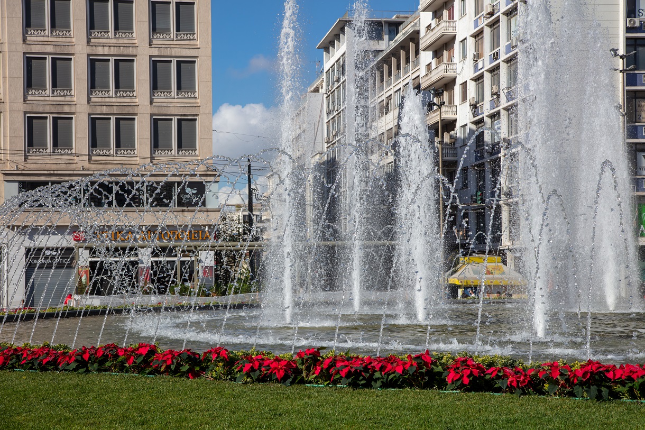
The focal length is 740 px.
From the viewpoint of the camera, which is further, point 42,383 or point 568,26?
point 568,26

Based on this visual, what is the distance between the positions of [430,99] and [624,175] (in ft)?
93.7

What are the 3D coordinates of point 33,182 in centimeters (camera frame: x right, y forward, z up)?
(-1393, 3559, 158)

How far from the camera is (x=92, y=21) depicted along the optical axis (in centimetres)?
3666

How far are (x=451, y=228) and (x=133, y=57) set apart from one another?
26.1 metres

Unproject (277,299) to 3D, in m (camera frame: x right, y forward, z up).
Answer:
(-1.26, 20.56, -2.34)

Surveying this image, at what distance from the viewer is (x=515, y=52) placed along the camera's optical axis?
41.1 metres

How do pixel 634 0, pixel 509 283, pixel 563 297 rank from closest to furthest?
pixel 563 297 → pixel 509 283 → pixel 634 0

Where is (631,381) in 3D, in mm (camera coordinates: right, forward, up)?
(3123, 7477, -1678)

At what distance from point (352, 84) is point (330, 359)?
5995cm

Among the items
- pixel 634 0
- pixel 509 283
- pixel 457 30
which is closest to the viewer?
pixel 509 283

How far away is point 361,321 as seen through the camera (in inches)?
678

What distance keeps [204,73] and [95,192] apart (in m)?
7.90

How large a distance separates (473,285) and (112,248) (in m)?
16.3

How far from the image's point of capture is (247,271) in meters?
32.8

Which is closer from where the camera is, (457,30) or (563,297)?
(563,297)

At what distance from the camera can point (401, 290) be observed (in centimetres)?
2291

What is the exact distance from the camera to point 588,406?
719cm

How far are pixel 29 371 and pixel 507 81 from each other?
37.9m

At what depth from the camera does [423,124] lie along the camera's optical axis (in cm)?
3397

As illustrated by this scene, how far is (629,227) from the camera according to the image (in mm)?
26594

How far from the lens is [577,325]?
15.7m

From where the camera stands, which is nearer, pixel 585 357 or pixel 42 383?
pixel 42 383
